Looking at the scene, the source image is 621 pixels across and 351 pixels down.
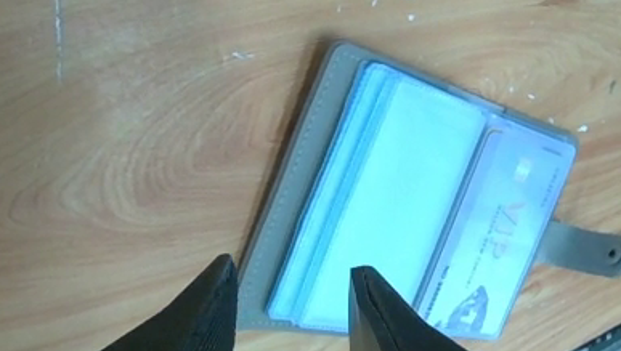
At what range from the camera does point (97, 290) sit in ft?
0.688

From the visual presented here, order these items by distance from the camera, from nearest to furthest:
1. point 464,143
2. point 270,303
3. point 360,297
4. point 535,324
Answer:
point 360,297
point 270,303
point 464,143
point 535,324

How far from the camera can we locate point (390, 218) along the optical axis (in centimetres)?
25.6

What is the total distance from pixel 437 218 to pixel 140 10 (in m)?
0.140

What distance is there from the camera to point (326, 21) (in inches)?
8.91

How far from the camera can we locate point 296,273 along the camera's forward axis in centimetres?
24.0

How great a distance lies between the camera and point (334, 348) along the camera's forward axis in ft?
0.919

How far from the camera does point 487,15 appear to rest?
268 mm

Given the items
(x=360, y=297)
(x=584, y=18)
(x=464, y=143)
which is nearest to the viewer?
(x=360, y=297)

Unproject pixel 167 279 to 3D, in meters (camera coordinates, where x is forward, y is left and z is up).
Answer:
(0.223, 0.046, -0.034)

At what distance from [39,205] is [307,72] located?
0.093 metres

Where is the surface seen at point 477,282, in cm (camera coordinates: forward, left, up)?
(29.9, -7.2, -4.6)

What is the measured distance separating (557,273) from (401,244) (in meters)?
0.133

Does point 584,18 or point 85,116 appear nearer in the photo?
point 85,116

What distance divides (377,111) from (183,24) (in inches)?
2.86

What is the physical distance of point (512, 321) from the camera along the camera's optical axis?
0.348 metres

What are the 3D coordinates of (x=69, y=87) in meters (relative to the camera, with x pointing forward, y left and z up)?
(0.185, 0.065, 0.024)

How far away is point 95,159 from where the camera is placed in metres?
0.196

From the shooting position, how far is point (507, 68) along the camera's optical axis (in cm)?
28.4

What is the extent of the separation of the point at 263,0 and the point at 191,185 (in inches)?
2.40

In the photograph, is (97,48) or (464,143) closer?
(97,48)

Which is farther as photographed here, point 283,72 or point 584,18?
point 584,18

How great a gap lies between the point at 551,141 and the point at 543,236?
0.046 metres
